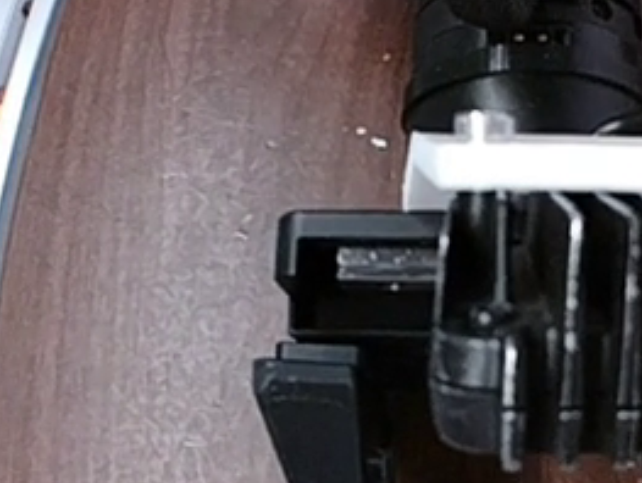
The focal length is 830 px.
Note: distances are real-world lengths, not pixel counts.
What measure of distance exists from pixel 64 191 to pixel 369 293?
0.155m

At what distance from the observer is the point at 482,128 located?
9.1 cm

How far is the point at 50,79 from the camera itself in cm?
29.3

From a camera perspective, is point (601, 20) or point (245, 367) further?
point (245, 367)

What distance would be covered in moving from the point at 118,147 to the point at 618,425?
0.234 m

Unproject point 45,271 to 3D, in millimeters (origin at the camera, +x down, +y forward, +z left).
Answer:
(9, 265, 91)

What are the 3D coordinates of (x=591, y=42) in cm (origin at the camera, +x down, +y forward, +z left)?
(-4.4, 16.8, -5.7)

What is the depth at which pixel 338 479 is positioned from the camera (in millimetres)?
148

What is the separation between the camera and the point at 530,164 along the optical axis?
0.285ft

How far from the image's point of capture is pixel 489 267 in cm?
8.3

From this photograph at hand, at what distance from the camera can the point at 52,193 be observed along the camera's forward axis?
275 mm

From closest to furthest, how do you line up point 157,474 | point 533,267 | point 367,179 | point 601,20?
1. point 533,267
2. point 601,20
3. point 157,474
4. point 367,179

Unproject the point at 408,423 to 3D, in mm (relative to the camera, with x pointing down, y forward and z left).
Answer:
(51, 227, -24)

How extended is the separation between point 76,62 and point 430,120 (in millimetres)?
169

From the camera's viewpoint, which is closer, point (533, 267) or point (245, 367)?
point (533, 267)

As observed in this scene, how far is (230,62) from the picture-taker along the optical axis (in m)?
0.281

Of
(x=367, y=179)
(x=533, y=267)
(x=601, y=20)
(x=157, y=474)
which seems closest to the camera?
(x=533, y=267)

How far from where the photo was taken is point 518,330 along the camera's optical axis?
0.242 feet

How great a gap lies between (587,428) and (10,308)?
0.231 metres

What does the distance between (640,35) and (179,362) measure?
0.518ft

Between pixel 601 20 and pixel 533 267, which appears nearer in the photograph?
pixel 533 267

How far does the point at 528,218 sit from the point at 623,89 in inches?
3.86

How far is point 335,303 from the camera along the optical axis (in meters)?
0.159
